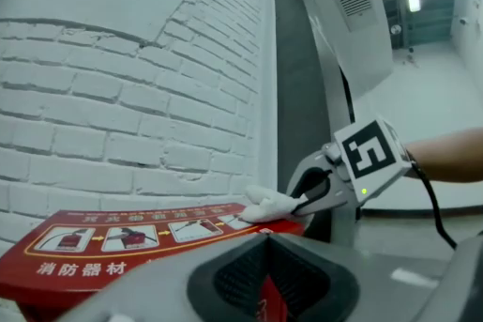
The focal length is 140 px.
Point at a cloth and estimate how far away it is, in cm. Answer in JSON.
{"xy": [264, 203], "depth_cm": 20.6}
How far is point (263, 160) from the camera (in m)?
0.504
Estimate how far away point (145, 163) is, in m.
0.263
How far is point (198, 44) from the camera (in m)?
0.351
